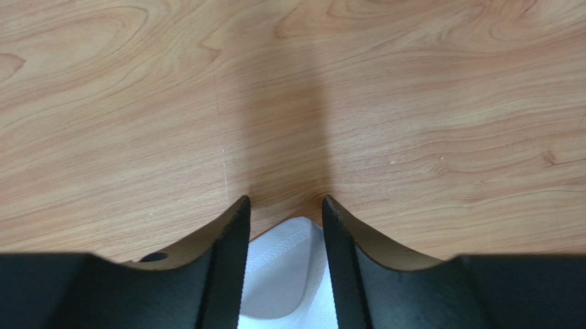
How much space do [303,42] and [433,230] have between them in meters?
0.117

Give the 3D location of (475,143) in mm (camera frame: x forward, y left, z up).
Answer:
(141, -90, 10)

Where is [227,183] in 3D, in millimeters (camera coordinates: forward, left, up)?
(149, 31, -10)

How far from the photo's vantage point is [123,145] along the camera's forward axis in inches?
5.67

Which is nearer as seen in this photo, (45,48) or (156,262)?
(156,262)

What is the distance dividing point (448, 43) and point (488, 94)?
0.101 ft

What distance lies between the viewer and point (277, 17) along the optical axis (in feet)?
0.414

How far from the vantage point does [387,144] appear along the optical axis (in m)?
0.142

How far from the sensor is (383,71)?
0.132 meters

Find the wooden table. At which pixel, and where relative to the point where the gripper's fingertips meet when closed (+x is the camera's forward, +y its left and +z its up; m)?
(447,103), offset (-0.014, -0.074, 0.045)

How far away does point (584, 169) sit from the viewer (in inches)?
5.69

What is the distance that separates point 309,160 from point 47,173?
133mm

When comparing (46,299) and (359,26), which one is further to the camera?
(359,26)

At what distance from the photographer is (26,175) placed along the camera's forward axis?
0.490 feet

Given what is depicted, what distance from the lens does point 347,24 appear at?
12.7 cm

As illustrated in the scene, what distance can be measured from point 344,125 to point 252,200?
6.0 cm

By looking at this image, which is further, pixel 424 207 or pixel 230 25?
pixel 424 207

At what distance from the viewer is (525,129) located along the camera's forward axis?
5.47 inches
